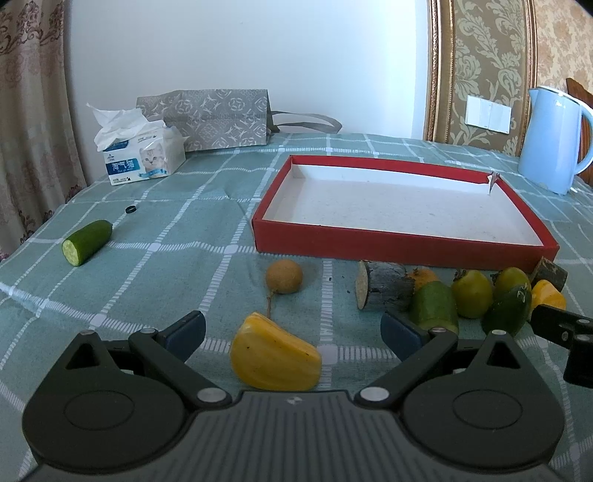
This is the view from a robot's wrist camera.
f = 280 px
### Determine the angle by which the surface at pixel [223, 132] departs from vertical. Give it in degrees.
30

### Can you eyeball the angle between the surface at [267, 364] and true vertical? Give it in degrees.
33

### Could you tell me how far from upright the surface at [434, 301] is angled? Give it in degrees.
81

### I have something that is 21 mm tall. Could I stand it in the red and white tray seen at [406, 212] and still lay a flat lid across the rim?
Yes

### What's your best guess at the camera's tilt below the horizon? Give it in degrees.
35

